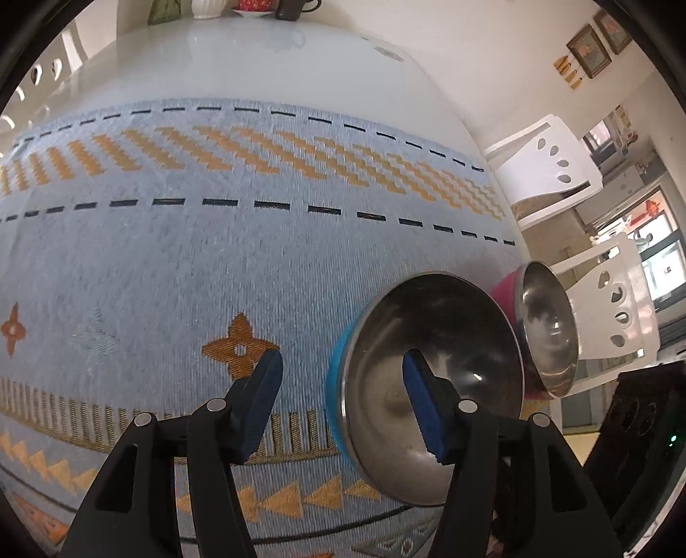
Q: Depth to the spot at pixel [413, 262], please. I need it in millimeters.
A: About 197 millimeters from the camera.
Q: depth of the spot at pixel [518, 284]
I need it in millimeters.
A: Around 149 millimeters.
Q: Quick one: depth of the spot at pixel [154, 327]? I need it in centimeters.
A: 11.7 centimeters from the camera.
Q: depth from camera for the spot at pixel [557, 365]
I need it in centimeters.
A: Roughly 16.3 centimeters.
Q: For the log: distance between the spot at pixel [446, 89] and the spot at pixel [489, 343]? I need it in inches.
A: Looks like 35.9 inches.
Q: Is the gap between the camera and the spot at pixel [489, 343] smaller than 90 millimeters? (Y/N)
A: N
